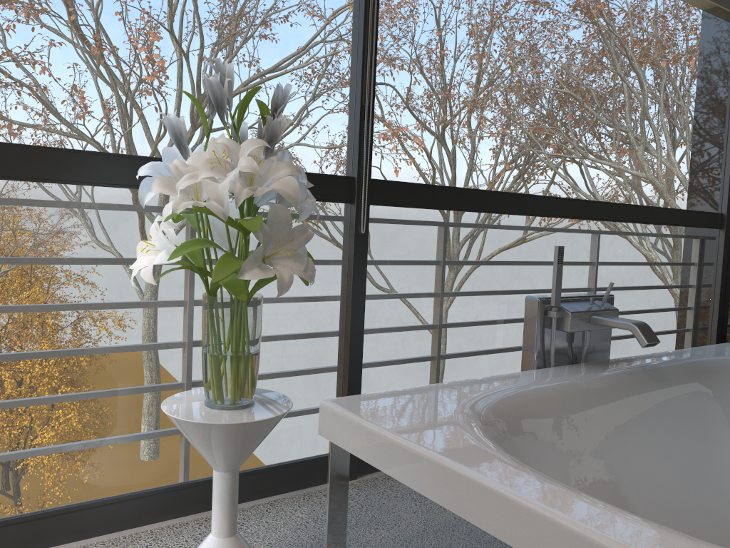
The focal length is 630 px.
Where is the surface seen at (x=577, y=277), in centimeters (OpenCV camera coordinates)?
(143, 6, 425)

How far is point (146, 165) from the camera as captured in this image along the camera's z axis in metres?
1.47

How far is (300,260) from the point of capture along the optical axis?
1411 mm

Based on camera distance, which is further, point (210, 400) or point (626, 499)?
point (626, 499)

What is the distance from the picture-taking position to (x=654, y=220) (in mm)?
3278

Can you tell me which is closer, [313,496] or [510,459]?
[510,459]

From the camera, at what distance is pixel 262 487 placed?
2.09 m

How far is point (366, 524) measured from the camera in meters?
1.94

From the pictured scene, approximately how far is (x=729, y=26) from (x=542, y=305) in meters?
7.11

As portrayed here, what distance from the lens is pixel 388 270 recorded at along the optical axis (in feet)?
11.8

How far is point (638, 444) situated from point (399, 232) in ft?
6.54

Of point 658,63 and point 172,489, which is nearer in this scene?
point 172,489

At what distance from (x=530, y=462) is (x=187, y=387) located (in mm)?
3867

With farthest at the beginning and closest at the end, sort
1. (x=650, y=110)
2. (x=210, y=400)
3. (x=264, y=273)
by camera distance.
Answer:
(x=650, y=110) → (x=210, y=400) → (x=264, y=273)

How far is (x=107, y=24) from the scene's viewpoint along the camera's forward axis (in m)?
3.43

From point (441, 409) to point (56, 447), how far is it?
445cm

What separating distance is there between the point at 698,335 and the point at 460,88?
4.50 m

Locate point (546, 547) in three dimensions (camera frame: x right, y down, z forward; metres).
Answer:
(0.27, 0.42, 0.94)

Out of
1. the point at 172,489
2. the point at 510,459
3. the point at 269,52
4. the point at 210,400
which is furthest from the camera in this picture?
the point at 269,52

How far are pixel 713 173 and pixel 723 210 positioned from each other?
13.3ft

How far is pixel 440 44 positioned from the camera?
15770 mm

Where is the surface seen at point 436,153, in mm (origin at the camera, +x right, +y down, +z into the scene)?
(432, -691, 3812)

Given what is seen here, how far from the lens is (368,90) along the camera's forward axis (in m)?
2.17
